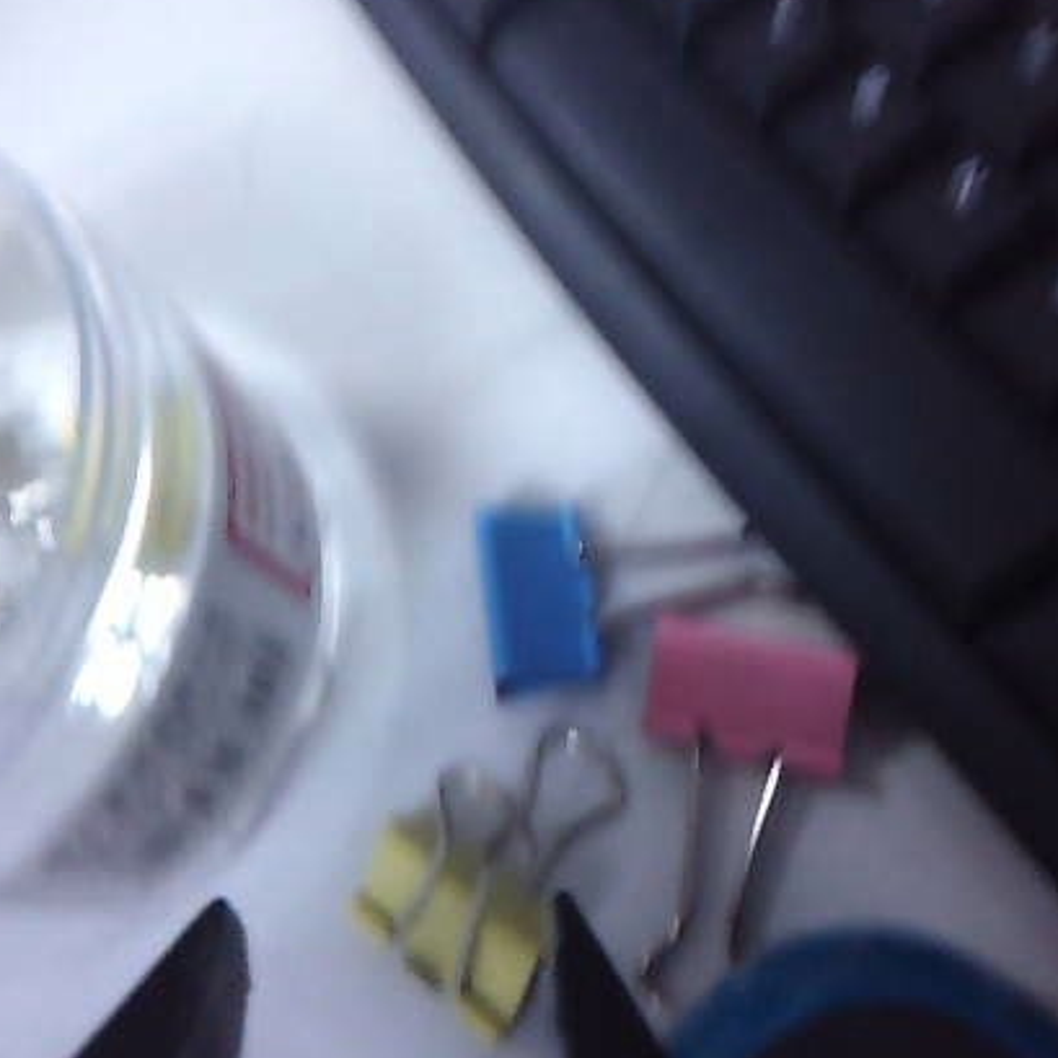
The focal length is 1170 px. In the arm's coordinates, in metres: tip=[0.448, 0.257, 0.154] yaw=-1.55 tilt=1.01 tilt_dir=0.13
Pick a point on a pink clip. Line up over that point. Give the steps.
Pink clip: pixel (764, 697)
Where the gripper would land: (508, 950)
Error right in the image ≈ 0.032 m
Error up in the image ≈ 0.029 m
Image right, in the arm's axes = (cos(yaw), sin(yaw)) = (cos(-1.55), sin(-1.55)) = (0.021, -1.000)
Image up, in the arm's axes = (-sin(yaw), cos(yaw)) = (1.000, 0.021)
Move = error right · image right + error up · image up = 0.032 · (0.021, -1.000) + 0.029 · (1.000, 0.021) = (0.030, -0.031) m
Goal = tip + move = (0.448, 0.257) + (0.030, -0.031) = (0.478, 0.226) m
Distance to move = √(0.030² + (-0.031)²) = 0.043 m
Lined up before moving (within 0.02 m)? 0.043 ≥ 0.02, so no
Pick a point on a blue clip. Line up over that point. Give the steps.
Blue clip: pixel (534, 547)
Where the gripper would land: (508, 950)
Error right in the image ≈ 0.002 m
Error up in the image ≈ 0.052 m
Image right, in the arm's axes = (cos(yaw), sin(yaw)) = (cos(-1.55), sin(-1.55)) = (0.021, -1.000)
Image up, in the arm's axes = (-sin(yaw), cos(yaw)) = (1.000, 0.021)
Move = error right · image right + error up · image up = 0.002 · (0.021, -1.000) + 0.052 · (1.000, 0.021) = (0.052, -0.001) m
Goal = tip + move = (0.448, 0.257) + (0.052, -0.001) = (0.500, 0.256) m
Distance to move = √(0.052² + (-0.001)²) = 0.052 m
Lined up before moving (within 0.02 m)? 0.052 ≥ 0.02, so no
